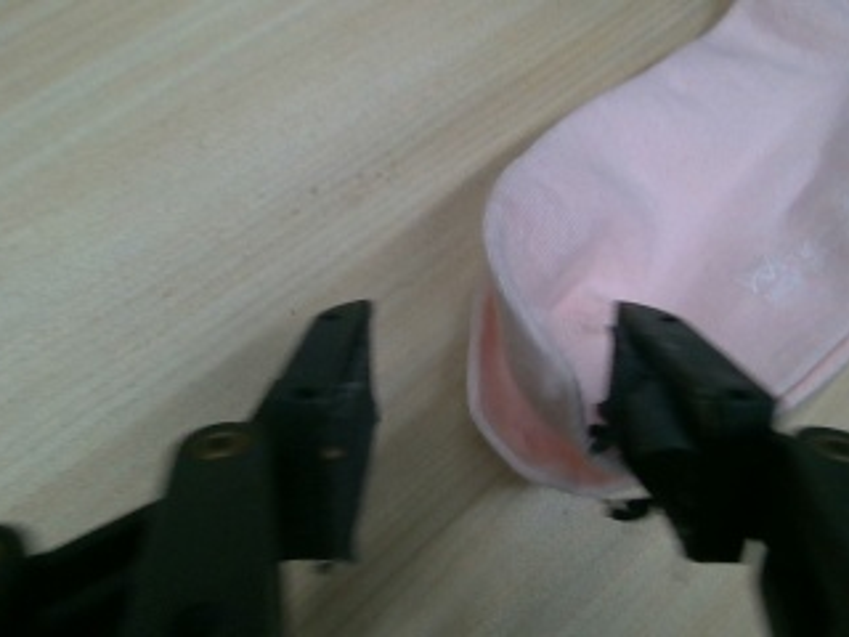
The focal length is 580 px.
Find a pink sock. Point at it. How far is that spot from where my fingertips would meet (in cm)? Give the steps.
Where the fingertips would meet: pixel (492, 357), depth ~ 11.4 cm
Pink sock: pixel (749, 195), depth ~ 13.3 cm
Forward = object depth - fingertip depth = 13.3 - 11.4 = 1.9 cm
Right of the fingertips ~ 6.1 cm
Down from the fingertips ~ -3.6 cm
Distance = sqrt(forward**2 + right**2 + down**2) = sqrt(1.9**2 + 6.1**2 + (-3.6)**2) = 7.3 cm
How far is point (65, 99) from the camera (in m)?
0.124
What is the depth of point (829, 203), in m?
0.130
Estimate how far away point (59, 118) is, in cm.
12.3
